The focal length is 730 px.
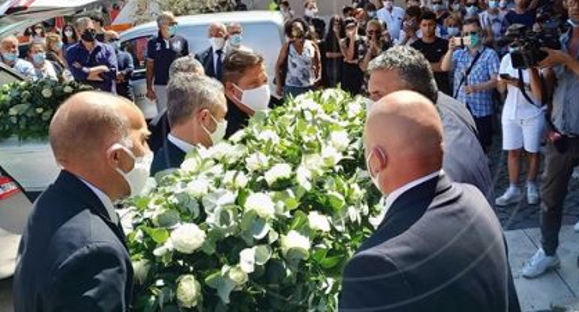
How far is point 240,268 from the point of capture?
7.87ft

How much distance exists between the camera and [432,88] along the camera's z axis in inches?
148

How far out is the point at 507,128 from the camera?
6.29 m

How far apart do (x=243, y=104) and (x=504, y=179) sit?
3.51 meters

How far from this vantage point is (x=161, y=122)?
466 centimetres

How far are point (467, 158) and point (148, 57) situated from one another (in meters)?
7.04

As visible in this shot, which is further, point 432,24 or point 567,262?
point 432,24

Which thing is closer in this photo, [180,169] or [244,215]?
[244,215]

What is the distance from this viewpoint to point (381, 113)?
2041mm

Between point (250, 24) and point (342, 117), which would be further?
point (250, 24)

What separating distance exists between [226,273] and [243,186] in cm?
55

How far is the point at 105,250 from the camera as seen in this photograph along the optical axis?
6.88 ft

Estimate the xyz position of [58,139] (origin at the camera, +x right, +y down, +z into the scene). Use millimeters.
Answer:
(-717, -53, 2340)

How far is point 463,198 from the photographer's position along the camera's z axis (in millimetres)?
2014

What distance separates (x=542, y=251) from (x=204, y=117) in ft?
8.28

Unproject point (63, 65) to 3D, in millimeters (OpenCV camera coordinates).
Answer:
(-3477, -1395, 11494)

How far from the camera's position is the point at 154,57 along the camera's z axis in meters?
9.49

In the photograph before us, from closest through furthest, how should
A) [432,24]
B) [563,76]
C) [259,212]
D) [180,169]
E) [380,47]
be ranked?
[259,212]
[180,169]
[563,76]
[432,24]
[380,47]

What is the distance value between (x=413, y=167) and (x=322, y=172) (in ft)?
3.88

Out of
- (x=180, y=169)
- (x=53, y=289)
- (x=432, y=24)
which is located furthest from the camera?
(x=432, y=24)

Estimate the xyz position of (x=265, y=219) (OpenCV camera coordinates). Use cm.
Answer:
(-8, 22, 256)

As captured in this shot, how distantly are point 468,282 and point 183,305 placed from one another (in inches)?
36.4

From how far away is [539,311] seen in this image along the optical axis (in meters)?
4.46
